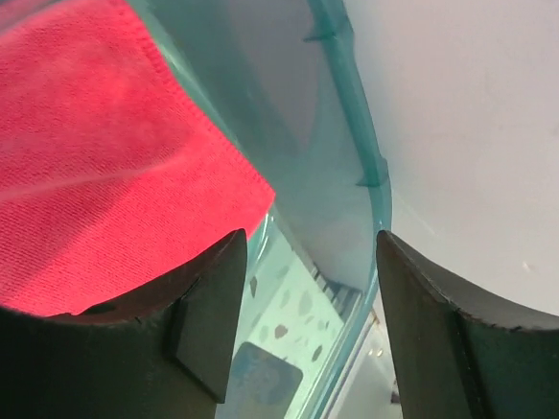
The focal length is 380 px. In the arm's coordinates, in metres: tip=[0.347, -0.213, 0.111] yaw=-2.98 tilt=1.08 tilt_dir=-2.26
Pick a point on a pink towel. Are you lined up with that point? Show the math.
Pink towel: at (122, 183)
Where the gripper would land, going straight down: (175, 203)
Gap right in the picture ≈ -0.028 m
Gap up in the picture ≈ 0.017 m
Picture right, in the arm's axes = (cos(yaw), sin(yaw)) = (cos(-2.98), sin(-2.98)) = (-0.987, -0.161)
Picture up, in the arm's axes = (-sin(yaw), cos(yaw)) = (0.161, -0.987)
Move = gap right · picture right + gap up · picture up = -0.028 · (-0.987, -0.161) + 0.017 · (0.161, -0.987) = (0.030, -0.012) m
Goal = tip + move = (0.347, -0.213) + (0.030, -0.012) = (0.377, -0.225) m
Length of the move = √(0.030² + (-0.012)²) = 0.032 m
Lined up (within 0.02 m)? 0.032 ≥ 0.02, so no
